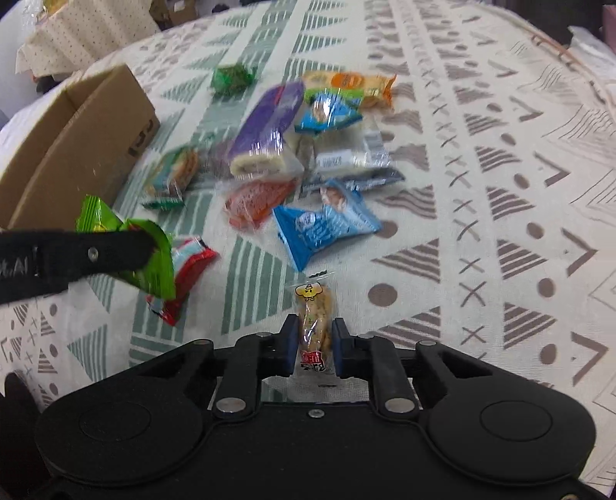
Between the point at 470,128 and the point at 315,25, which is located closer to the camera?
the point at 470,128

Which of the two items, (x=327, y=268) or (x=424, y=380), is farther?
(x=327, y=268)

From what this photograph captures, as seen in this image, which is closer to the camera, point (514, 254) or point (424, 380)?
point (424, 380)

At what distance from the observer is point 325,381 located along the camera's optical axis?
0.161 metres

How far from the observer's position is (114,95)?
0.191 m

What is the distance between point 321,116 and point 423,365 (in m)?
0.167

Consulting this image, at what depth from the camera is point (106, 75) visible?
0.648 ft

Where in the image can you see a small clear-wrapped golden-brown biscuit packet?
[313,315]

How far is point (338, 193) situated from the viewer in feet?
0.581

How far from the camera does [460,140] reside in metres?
0.215

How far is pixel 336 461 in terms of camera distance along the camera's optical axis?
1.63 inches

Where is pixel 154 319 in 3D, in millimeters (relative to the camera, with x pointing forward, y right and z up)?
(190, -123, -50)

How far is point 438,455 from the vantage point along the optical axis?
0.040 meters

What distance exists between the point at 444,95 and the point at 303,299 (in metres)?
0.249

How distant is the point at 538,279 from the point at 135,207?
1.115 feet

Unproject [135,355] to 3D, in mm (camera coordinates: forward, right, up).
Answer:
(181, -140, -79)

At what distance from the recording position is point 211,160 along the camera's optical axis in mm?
218

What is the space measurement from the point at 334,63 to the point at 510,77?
0.718 feet
